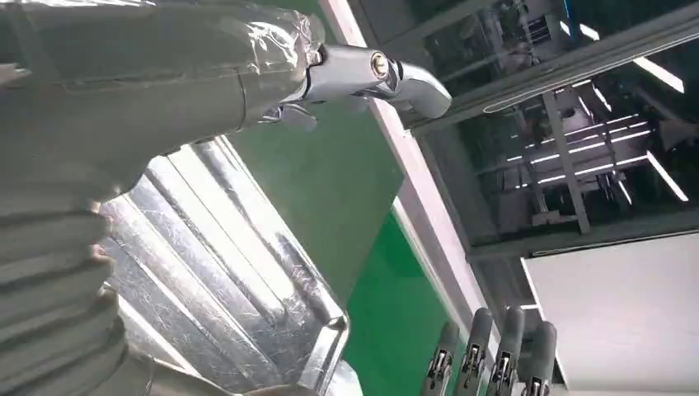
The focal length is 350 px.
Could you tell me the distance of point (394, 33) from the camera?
8.147ft

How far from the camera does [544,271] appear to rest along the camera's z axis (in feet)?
8.840

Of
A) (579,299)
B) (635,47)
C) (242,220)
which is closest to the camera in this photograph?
(242,220)

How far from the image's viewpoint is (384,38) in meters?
2.519

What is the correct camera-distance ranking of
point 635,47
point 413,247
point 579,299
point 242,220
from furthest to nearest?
1. point 579,299
2. point 635,47
3. point 413,247
4. point 242,220

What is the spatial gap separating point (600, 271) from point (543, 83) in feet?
4.643

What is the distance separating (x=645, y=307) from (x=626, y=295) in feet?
0.481

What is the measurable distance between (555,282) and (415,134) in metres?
1.581

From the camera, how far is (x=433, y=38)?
2.417 m

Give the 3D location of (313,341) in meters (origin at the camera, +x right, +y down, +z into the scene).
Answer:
(-0.040, 0.139, 0.343)

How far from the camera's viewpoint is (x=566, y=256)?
2.585m

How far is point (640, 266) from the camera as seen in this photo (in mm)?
2410

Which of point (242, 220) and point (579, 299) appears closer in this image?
point (242, 220)

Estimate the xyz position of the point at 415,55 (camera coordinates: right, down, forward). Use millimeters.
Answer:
(434, -1025, 2510)

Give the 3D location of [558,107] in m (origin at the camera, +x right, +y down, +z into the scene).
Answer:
(1.370, -0.618, 2.357)

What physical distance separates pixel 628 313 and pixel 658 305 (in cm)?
18.7

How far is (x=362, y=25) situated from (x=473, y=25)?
2.520 ft

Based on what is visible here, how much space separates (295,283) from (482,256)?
117.59 inches

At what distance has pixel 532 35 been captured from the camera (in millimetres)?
2201

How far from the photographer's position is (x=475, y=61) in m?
2.394

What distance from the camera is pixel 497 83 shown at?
2.393 metres

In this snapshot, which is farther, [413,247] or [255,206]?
[413,247]
